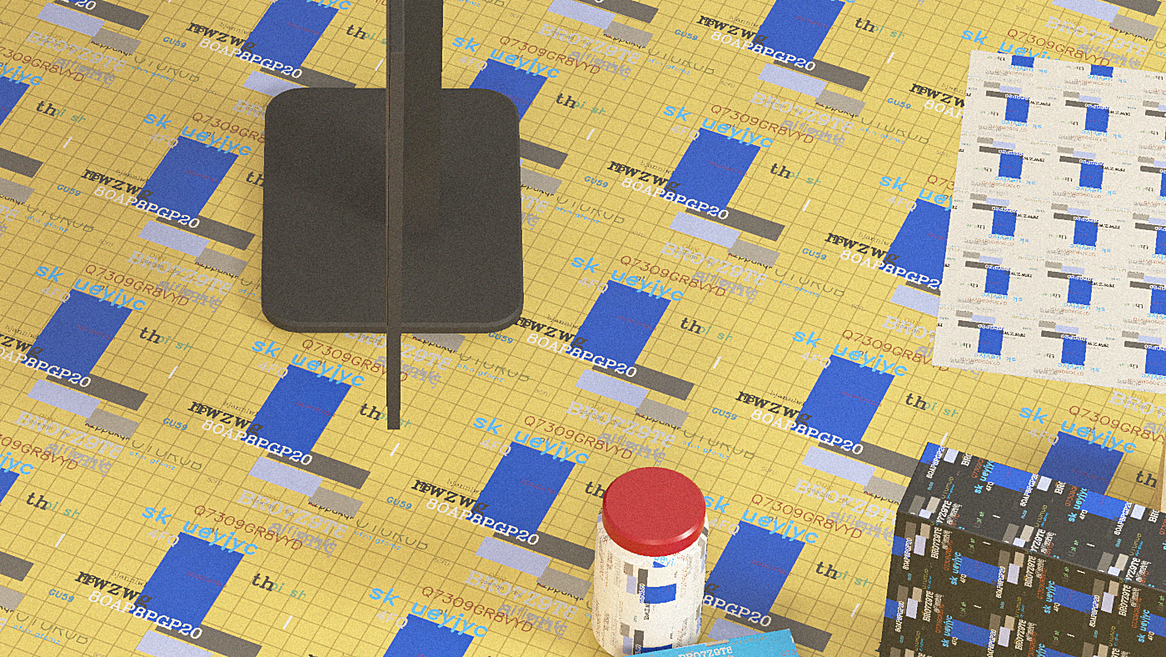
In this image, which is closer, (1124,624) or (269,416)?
(1124,624)

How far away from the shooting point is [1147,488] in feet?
10.517

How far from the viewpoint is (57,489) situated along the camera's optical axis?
3174 mm

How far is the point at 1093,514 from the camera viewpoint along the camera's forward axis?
2.968m

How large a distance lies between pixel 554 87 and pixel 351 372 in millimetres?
295

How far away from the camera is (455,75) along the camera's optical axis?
3.440 m

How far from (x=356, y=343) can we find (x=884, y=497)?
0.357 m

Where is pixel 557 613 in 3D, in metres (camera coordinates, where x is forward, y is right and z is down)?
(3.119, -0.016, 0.175)

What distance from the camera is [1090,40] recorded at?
3.484 metres

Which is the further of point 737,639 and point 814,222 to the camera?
point 814,222

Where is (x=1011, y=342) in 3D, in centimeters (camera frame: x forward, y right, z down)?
(328.8, 27.7, 0.9)

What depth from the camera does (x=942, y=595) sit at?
118.25 inches

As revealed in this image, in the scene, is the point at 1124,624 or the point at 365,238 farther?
the point at 365,238

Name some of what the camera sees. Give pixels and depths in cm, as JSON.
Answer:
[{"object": "jar", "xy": [650, 563], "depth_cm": 301.9}]

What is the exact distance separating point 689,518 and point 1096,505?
24.2 centimetres

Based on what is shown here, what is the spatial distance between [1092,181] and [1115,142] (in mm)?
42

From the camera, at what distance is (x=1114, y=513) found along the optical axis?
2.970 meters

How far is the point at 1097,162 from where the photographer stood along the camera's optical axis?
3403mm
